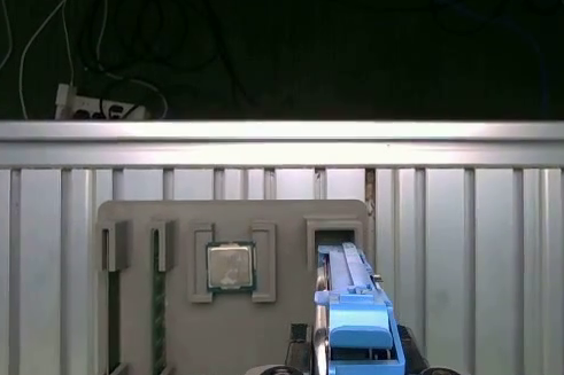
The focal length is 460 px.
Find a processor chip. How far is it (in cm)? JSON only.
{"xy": [231, 260], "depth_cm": 33.6}
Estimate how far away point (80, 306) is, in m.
0.354
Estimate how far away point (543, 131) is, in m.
0.364
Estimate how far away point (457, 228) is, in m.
0.364
